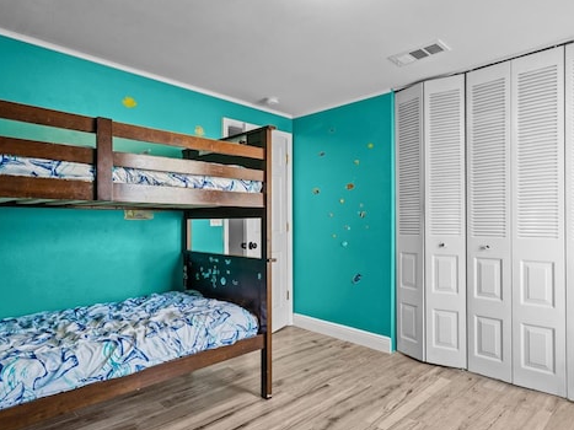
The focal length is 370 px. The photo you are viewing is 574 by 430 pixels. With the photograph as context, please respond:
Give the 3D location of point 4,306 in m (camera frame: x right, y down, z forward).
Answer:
(-1.86, 0.61, 2.45)

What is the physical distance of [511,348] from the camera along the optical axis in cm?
275

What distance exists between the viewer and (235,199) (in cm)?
241

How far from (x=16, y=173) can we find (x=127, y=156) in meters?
0.50

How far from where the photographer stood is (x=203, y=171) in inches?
89.8

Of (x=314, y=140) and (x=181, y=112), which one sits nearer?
(x=181, y=112)

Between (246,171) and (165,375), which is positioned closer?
(165,375)

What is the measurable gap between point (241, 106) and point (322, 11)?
1823 mm

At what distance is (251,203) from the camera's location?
2.50 m

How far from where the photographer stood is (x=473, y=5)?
2142 mm

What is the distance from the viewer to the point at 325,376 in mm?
2881

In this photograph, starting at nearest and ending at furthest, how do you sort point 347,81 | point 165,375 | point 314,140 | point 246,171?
point 165,375
point 246,171
point 347,81
point 314,140

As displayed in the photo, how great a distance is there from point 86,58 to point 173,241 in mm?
1572

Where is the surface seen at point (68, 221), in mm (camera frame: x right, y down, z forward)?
(-1611, 53, 2750)

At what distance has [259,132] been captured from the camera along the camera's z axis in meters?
2.63

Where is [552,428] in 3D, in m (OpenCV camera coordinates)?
(1.57, 1.26, 2.14)

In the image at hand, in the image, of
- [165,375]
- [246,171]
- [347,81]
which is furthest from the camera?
[347,81]

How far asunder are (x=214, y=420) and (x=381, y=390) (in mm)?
1205

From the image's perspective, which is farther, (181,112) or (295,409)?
(181,112)

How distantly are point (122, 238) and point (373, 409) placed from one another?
2.27 metres

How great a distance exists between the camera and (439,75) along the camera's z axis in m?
3.17

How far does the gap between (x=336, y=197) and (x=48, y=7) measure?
278 centimetres

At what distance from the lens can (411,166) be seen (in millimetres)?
3359
